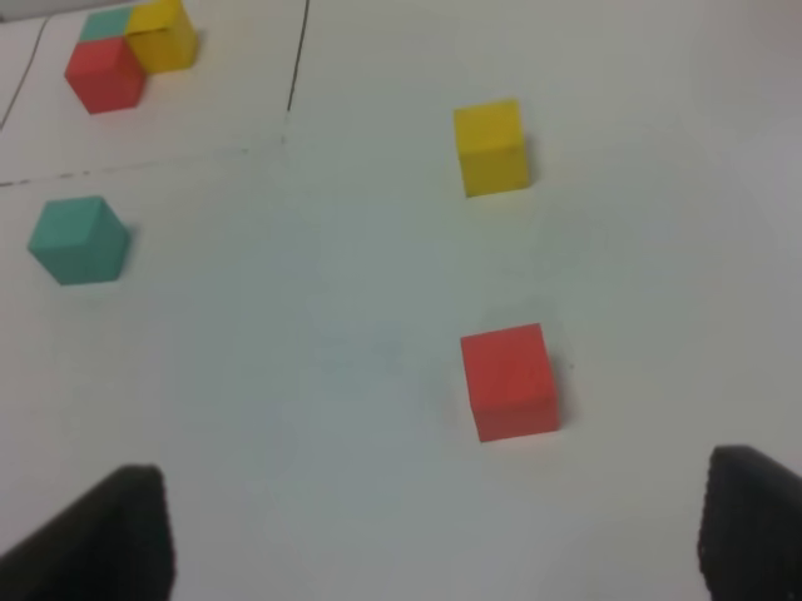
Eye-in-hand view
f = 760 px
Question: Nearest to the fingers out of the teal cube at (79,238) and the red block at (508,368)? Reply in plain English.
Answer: The red block is the nearer one.

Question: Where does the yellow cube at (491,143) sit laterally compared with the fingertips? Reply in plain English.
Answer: Close to 6.1 centimetres to the right.

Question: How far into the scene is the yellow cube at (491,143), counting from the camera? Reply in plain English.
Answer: That's 45.6 centimetres.

